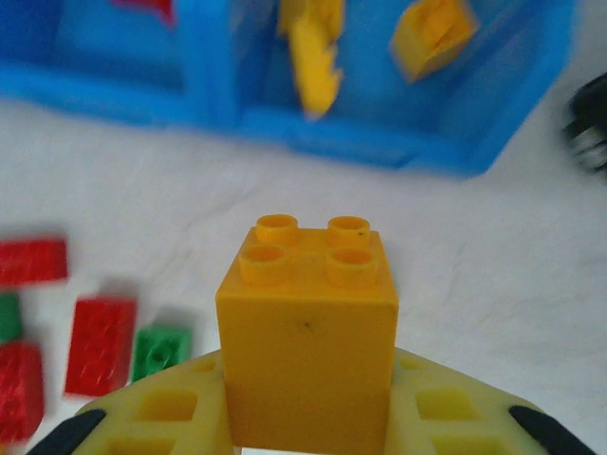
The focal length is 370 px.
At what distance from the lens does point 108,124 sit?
264 mm

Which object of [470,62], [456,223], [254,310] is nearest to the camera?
[254,310]

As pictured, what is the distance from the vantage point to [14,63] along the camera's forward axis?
0.23 meters

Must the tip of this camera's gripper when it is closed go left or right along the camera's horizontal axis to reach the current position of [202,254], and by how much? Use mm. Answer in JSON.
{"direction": "left", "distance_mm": 69}

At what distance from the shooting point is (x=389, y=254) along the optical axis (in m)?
0.26

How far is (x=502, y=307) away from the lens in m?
0.26

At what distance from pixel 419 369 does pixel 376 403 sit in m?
0.01

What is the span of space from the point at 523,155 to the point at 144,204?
26.9 cm

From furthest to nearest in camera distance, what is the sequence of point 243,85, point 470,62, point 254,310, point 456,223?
point 456,223, point 470,62, point 243,85, point 254,310

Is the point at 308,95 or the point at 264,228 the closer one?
the point at 264,228

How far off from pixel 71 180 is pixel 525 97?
28.2cm

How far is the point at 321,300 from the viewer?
6.5 centimetres

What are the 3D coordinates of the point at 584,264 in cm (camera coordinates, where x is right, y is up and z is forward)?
(20.0, -2.5, 25.8)

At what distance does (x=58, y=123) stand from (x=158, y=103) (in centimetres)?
11.0

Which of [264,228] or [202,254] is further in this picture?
[202,254]

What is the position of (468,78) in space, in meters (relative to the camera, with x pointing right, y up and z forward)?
(0.103, 0.092, 0.225)

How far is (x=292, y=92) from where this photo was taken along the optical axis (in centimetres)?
26.0

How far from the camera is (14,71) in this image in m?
0.21

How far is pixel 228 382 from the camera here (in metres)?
0.07

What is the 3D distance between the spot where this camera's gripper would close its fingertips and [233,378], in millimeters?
26

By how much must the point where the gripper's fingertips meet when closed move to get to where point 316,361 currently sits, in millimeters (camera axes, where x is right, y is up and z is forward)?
(2, 10, -24)

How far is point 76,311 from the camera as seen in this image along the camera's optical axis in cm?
23.8

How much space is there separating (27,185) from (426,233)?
0.28 m

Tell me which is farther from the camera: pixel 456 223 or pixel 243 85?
pixel 456 223

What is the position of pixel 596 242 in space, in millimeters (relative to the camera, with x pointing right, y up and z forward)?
(208, -9, 258)

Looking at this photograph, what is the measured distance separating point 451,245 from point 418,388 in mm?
208

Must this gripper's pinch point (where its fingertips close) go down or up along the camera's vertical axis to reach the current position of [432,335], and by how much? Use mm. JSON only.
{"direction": "down", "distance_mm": 39}
